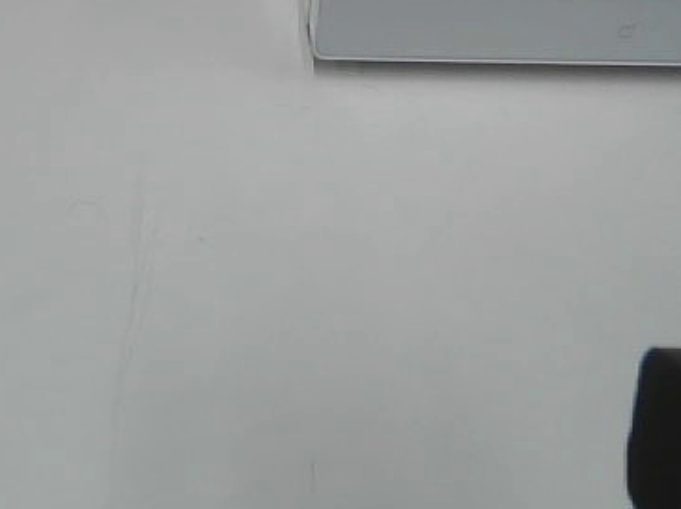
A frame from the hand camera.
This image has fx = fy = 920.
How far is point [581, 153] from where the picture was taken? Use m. It's 0.519 m away.
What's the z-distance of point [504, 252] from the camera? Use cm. That's 47.4 cm.
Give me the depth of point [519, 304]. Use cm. About 45.5 cm.
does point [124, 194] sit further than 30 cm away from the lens yes
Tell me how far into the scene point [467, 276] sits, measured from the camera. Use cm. Estimated at 46.3 cm.
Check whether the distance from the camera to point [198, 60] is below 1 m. yes
